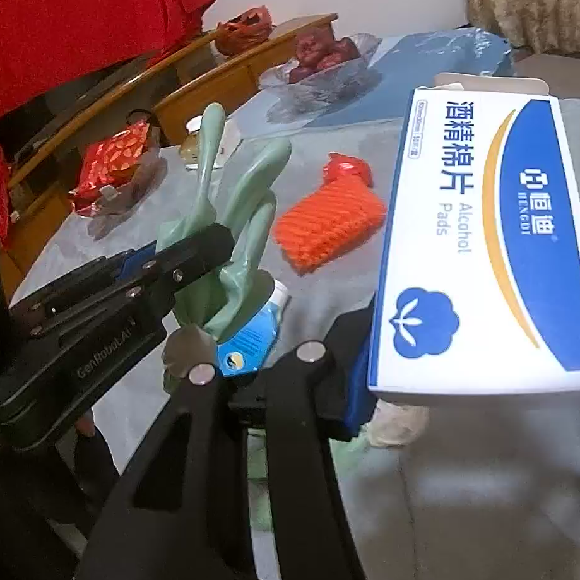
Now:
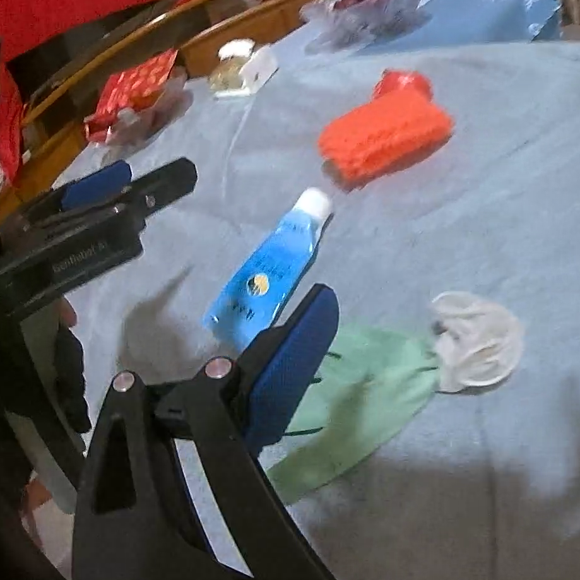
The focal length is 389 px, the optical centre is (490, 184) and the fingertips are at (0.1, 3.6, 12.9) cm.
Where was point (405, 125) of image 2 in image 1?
[346, 216]
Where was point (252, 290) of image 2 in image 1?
[230, 365]
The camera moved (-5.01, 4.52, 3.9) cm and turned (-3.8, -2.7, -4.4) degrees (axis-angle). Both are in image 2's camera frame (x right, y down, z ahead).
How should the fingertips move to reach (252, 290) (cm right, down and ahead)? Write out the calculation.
Same point in image 1: (230, 365)
Lens distortion: too large to triangulate
Estimated depth ~ 21.8 cm
Right of the camera ~ -16.0 cm
Down from the camera ~ 7.1 cm
Offset = (right, down, depth) - fingertips = (-16.0, 7.1, 21.8) - (0.1, 3.6, 12.9) = (-16.1, 3.5, 8.9) cm
Is that point where the fingertips would close? no
